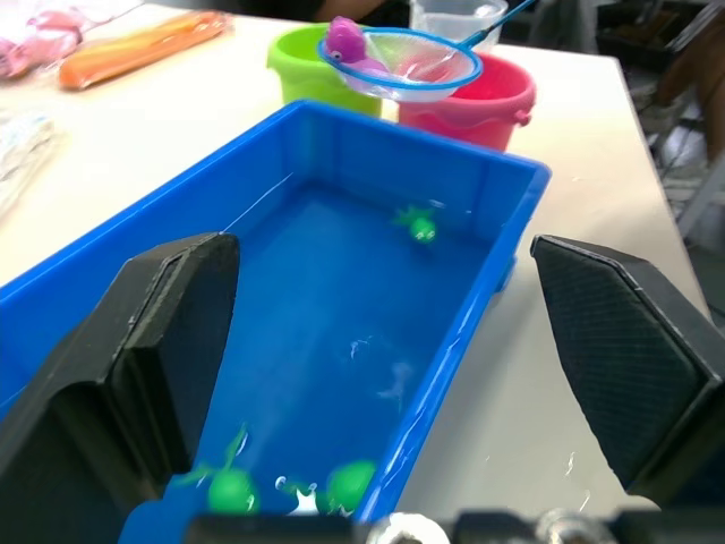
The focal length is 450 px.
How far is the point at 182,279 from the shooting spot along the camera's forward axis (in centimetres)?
6.6

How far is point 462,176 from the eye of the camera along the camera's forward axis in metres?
0.29

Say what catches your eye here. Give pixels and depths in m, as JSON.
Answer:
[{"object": "tub", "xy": [452, 228], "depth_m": 0.315}]

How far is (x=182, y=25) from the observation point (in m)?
0.64

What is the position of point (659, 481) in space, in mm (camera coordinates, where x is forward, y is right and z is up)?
(63, 43, -31)

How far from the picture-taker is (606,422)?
0.07m

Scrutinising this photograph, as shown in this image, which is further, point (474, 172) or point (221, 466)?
point (474, 172)

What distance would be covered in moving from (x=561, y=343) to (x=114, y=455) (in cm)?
8.0

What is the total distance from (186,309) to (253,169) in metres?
0.25

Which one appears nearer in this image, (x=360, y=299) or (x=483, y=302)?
(x=483, y=302)

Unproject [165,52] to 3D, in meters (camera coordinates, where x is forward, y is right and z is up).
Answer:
(0.611, -0.272, 0.301)

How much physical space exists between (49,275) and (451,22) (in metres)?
0.38

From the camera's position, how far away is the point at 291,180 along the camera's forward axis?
34.2cm

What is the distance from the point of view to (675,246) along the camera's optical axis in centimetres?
34.1

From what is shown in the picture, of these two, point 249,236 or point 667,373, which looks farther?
point 249,236

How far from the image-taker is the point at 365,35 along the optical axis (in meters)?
0.31

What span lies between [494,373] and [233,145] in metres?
0.21

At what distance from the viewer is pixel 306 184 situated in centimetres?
35.3
